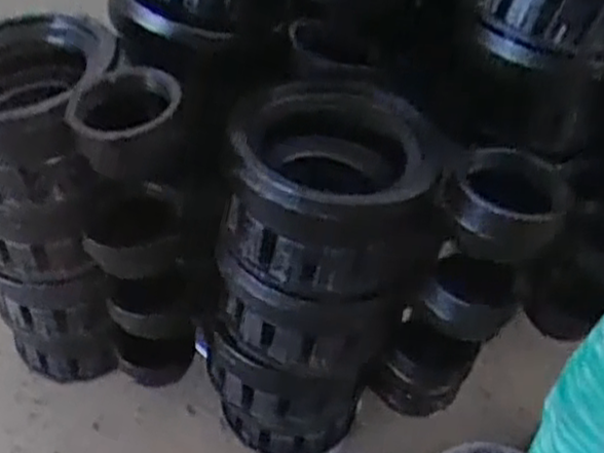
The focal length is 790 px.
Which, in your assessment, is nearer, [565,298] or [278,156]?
[278,156]

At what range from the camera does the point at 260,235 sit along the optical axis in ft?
1.754

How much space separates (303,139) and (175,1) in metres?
0.149

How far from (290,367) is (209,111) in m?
0.207

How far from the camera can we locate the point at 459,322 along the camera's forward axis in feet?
1.897

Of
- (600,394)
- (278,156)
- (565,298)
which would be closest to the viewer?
(600,394)

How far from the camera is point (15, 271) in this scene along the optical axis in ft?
2.113

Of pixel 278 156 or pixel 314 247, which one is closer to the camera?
pixel 314 247

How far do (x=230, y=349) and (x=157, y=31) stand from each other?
25.5 cm

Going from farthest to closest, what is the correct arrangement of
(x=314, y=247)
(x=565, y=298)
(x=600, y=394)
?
1. (x=565, y=298)
2. (x=314, y=247)
3. (x=600, y=394)

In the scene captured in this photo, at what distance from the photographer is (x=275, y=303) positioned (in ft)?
1.827

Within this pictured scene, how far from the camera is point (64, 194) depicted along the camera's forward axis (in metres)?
0.562

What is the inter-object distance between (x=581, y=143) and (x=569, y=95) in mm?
46

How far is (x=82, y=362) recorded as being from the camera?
75.6 cm

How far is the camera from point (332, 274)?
53.8cm

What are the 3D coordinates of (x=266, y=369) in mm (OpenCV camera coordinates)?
(-28, 112, 617)

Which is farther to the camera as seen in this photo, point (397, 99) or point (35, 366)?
point (35, 366)

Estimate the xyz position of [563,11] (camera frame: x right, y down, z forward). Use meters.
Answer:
(0.192, -0.158, 0.594)

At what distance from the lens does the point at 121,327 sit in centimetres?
65.7

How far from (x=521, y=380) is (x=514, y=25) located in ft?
1.178

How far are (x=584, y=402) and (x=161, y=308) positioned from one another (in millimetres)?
403

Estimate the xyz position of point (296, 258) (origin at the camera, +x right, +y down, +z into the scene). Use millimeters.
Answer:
(-4, 22, 532)

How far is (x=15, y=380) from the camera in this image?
31.21 inches
